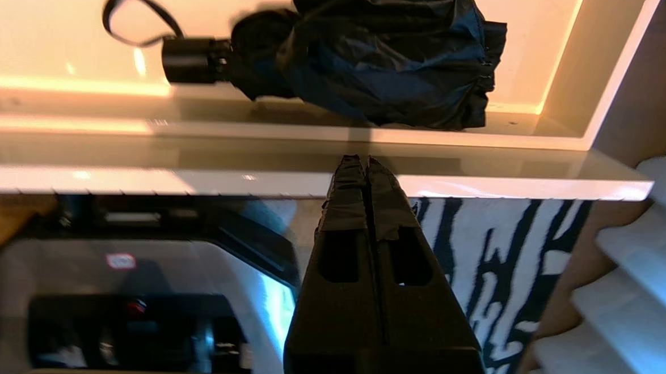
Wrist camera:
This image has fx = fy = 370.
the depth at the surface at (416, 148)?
30.1 centimeters, roughly.
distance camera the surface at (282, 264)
Estimated at 54.9 centimeters.
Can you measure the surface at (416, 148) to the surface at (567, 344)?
About 92.7 centimeters.
